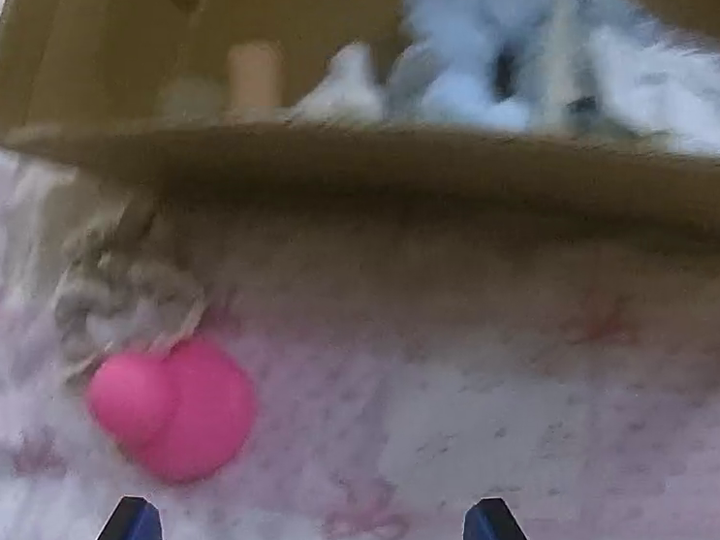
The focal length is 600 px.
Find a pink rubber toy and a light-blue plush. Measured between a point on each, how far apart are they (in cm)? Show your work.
Pink rubber toy: at (177, 410), depth ≈ 17.0 cm
Light-blue plush: at (457, 45), depth ≈ 16.7 cm
Offset across the image ≈ 14.3 cm
Depth offset = 17.0 - 16.7 = 0.3 cm
Straight-line distance = sqrt(offset across the image^2 + depth offset^2) = sqrt(14.3^2 + 0.3^2) = 14.3 cm
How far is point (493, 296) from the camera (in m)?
0.18
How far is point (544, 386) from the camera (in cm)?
16.5
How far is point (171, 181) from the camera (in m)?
0.21
